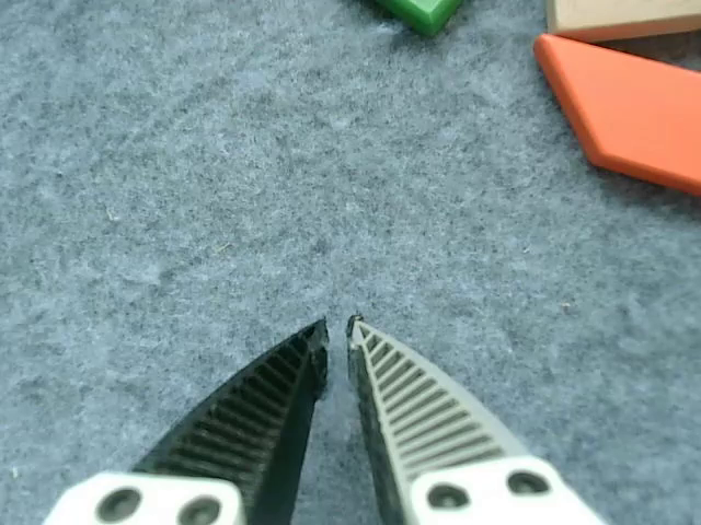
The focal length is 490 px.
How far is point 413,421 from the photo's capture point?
0.295 ft

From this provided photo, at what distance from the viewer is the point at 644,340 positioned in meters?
0.12

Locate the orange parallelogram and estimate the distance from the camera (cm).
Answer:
[630,104], 11.3 cm

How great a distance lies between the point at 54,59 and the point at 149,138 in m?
0.04

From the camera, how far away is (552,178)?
4.89 inches

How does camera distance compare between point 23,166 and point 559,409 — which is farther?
point 23,166

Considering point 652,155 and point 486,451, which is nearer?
point 486,451

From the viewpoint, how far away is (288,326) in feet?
0.44

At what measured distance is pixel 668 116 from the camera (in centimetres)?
11.2

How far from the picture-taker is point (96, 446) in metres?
0.14

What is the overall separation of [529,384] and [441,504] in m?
0.06

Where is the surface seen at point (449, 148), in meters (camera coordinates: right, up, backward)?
(0.026, 0.030, -0.129)

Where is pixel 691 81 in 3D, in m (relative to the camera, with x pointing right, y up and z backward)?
(0.077, 0.041, -0.111)

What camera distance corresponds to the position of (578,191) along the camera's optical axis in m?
0.12

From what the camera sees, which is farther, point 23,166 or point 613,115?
point 23,166

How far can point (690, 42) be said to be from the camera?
0.392 feet

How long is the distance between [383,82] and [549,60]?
4.1cm

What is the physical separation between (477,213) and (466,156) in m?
0.01
